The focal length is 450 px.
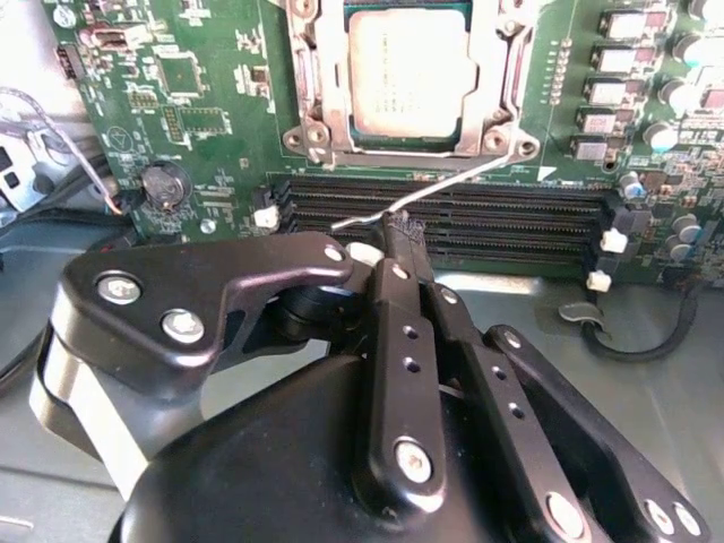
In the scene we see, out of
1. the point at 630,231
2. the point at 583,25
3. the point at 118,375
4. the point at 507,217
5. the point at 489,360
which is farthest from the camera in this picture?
the point at 507,217

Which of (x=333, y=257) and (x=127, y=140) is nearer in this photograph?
(x=333, y=257)

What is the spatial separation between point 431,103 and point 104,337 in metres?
0.134

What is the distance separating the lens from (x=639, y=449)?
5.81 inches

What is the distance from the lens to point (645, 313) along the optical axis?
19.1 centimetres

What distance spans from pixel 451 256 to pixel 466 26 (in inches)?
3.78

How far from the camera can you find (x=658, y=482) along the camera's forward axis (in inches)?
3.37

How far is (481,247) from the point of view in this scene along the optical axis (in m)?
0.203

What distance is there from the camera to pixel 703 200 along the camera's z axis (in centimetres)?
17.3

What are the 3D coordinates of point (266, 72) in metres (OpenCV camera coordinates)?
(-0.037, -0.076, 0.173)

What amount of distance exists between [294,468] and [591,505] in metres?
0.060

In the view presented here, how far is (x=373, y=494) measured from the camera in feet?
0.195

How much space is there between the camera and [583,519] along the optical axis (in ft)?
0.214

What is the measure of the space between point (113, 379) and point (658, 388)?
0.178m

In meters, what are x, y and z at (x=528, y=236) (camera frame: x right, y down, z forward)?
(0.073, -0.014, 0.194)

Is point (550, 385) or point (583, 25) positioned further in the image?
point (583, 25)

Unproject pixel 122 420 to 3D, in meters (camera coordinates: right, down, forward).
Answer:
(-0.034, 0.022, 0.064)

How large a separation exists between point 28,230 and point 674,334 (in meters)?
0.332

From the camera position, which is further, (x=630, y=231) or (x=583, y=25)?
(x=630, y=231)

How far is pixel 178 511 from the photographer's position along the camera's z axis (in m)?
0.050

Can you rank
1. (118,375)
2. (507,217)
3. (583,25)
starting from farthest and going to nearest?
(507,217) → (583,25) → (118,375)

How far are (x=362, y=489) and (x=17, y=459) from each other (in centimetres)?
15.0

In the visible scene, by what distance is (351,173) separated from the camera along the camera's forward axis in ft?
0.629
